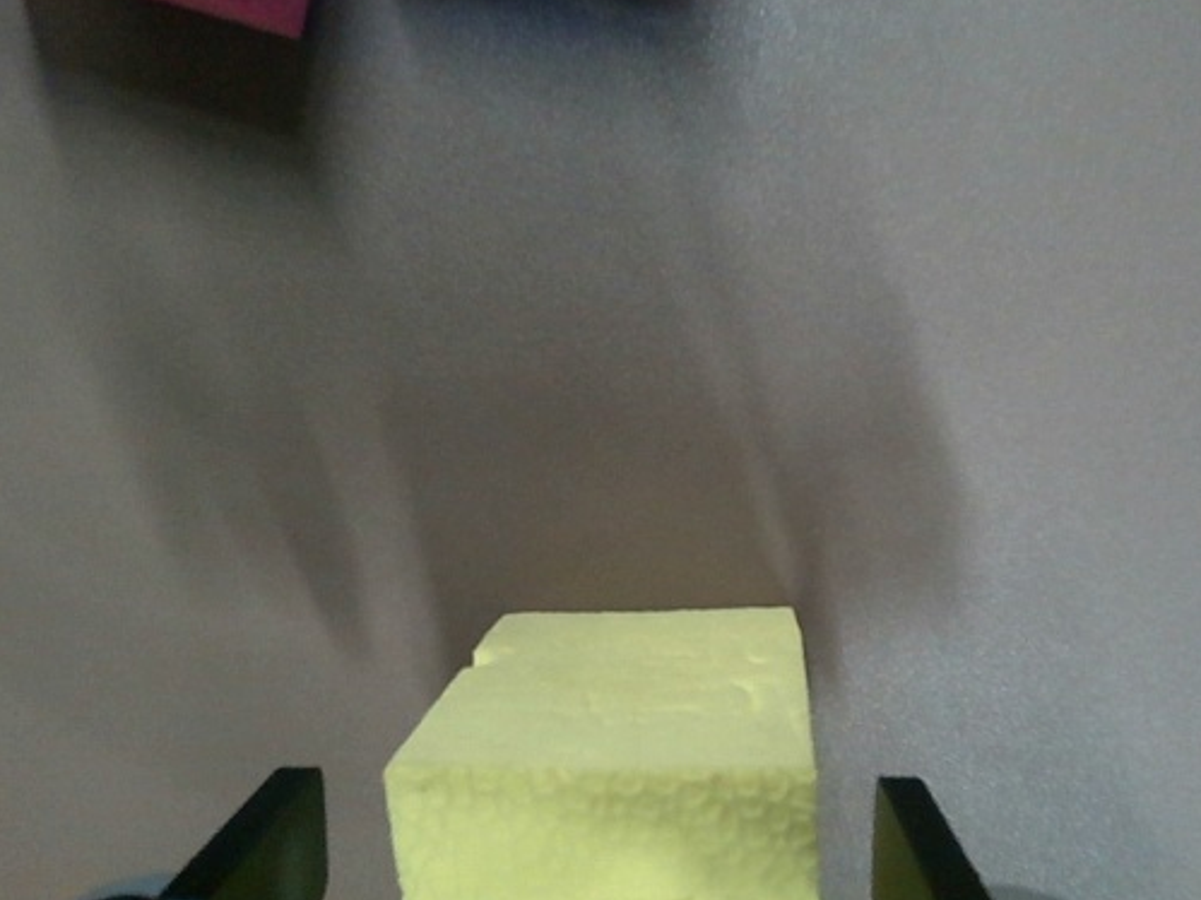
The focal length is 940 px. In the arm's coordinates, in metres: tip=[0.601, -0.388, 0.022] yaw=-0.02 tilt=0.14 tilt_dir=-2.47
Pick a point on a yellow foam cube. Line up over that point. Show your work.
Yellow foam cube: at (600, 792)
Going straight down, the gripper lands at: (601, 825)
Error right in the picture ~ 0.007 m
Error up in the picture ~ 0.028 m
Picture right, in the arm's axes = (cos(yaw), sin(yaw)) = (cos(-0.02), sin(-0.02)) = (1.000, -0.020)
Picture up, in the arm's axes = (-sin(yaw), cos(yaw)) = (0.020, 1.000)
Move = error right * picture right + error up * picture up = 0.007 * (1.000, -0.020) + 0.028 * (0.020, 1.000) = (0.008, 0.028) m
Target = tip + move = (0.601, -0.388) + (0.008, 0.028) = (0.609, -0.360) m
Length of the move = sqrt(0.008**2 + 0.028**2) = 0.029 m
Lined up already (within 0.02 m)? 0.029 >= 0.02, so no
